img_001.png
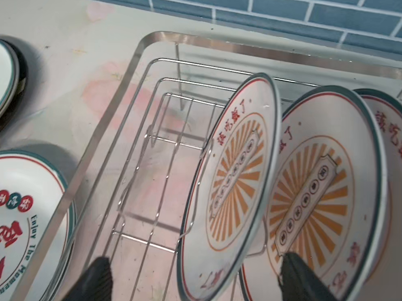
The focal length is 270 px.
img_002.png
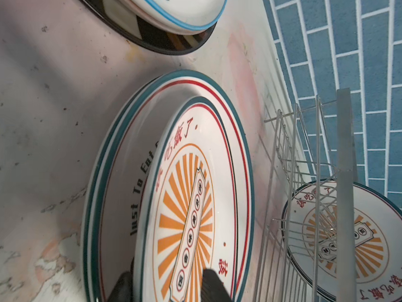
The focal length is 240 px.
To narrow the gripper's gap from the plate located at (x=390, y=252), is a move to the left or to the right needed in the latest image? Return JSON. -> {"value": "right"}
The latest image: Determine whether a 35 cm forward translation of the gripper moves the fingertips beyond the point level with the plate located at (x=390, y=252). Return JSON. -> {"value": true}
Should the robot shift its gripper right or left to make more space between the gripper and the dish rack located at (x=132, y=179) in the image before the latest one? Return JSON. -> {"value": "right"}
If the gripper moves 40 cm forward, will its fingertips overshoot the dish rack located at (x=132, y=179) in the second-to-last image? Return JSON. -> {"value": true}
